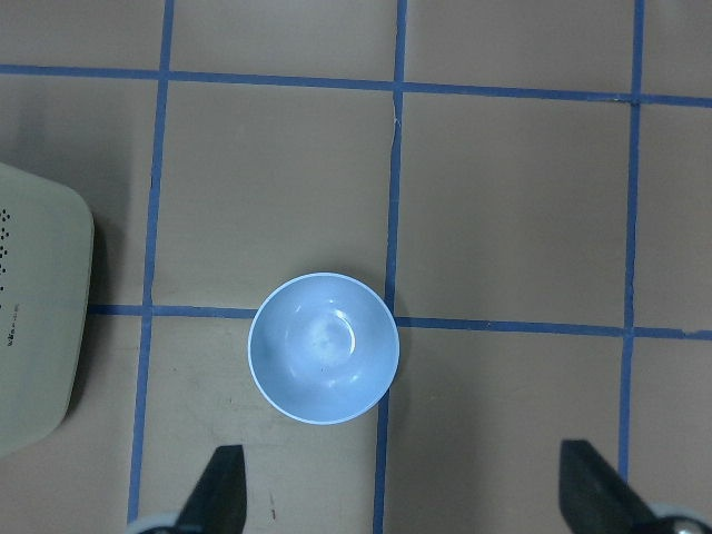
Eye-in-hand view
Where in the image can you see a blue bowl? Answer: [324, 347]
